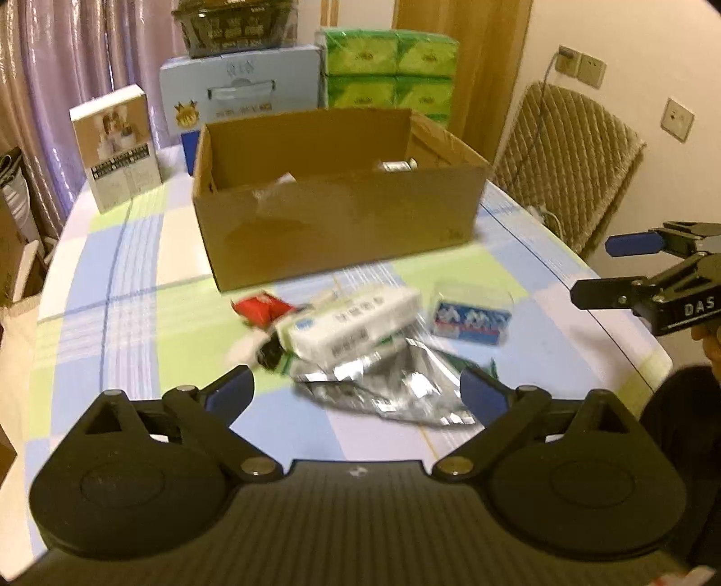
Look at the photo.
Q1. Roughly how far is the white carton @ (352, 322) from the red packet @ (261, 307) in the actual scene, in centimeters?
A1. Around 10.0 cm.

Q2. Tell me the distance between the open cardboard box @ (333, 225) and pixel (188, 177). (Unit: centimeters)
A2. Around 37.6 cm.

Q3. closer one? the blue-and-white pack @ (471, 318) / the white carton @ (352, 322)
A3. The white carton.

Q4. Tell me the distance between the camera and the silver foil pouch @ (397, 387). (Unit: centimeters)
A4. Around 27.3 cm.

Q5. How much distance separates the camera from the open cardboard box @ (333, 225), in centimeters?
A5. Around 35.4 cm.

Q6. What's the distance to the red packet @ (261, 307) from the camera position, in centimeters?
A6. Around 31.9 cm.

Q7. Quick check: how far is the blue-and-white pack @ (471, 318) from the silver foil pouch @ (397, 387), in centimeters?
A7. Around 10.6 cm.

